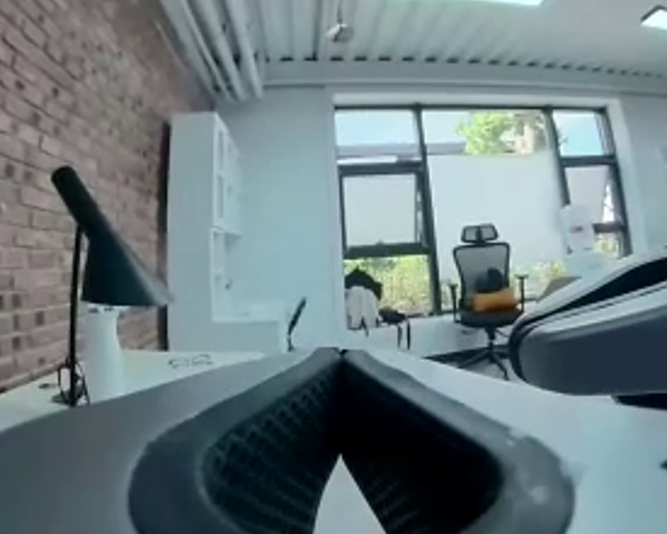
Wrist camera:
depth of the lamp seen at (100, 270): 52 centimetres.
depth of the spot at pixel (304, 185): 328 centimetres.
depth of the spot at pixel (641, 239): 373 centimetres.
